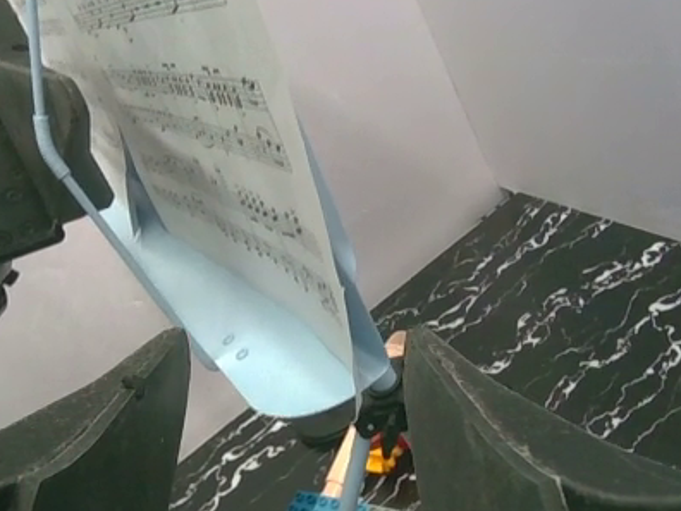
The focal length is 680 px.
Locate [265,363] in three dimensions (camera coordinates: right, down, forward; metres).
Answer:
(-0.025, 0.035, 0.220)

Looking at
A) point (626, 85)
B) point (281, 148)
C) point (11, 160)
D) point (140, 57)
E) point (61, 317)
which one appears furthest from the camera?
point (61, 317)

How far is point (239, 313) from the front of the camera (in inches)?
9.92

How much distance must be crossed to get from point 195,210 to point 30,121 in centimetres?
7.6

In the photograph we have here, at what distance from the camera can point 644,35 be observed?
0.681m

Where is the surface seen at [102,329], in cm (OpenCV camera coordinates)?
(-31.6, 9.8, 87.6)

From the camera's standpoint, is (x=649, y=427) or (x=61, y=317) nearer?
(x=649, y=427)

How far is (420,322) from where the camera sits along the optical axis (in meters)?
0.921

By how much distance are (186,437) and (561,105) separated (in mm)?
680

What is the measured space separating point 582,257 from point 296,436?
0.429 meters

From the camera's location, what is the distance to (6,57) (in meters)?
0.237

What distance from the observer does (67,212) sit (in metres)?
0.240

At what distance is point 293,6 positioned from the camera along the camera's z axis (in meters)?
0.868

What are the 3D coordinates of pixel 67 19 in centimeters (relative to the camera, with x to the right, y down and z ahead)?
(-12.2, -10.5, 29.3)

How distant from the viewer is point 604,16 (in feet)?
2.313

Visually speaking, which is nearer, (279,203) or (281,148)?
(281,148)

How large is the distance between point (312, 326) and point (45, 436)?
0.133m

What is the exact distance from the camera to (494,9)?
837 mm

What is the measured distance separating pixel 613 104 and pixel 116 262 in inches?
24.77

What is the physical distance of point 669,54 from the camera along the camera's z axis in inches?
26.36

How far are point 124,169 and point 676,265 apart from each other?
0.671 m

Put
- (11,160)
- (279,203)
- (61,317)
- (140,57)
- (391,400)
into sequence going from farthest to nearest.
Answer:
(61,317), (391,400), (11,160), (140,57), (279,203)

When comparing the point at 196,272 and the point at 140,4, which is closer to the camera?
the point at 140,4
